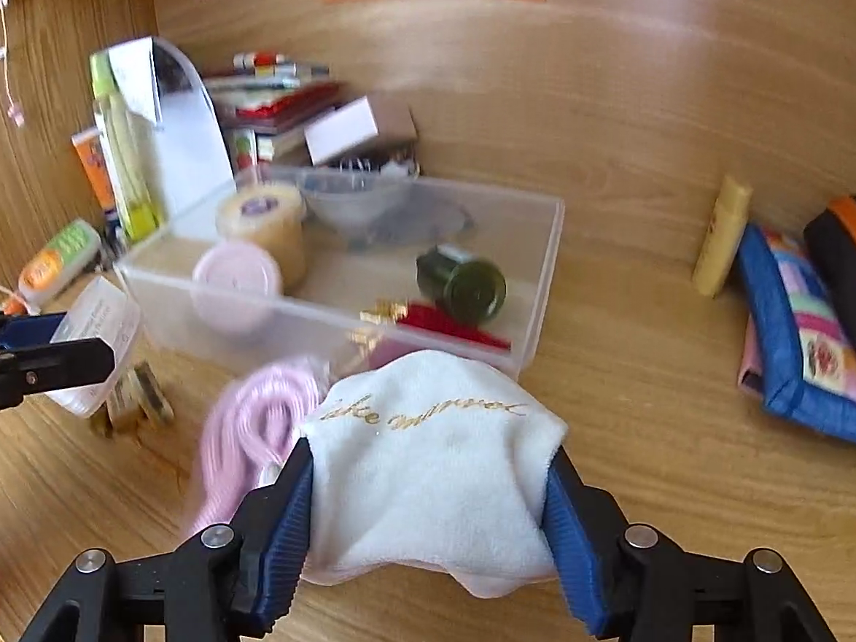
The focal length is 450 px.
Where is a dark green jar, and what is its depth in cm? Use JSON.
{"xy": [467, 285], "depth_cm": 26.2}
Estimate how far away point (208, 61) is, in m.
0.41
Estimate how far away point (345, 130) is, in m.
0.34
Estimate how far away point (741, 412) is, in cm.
23.6
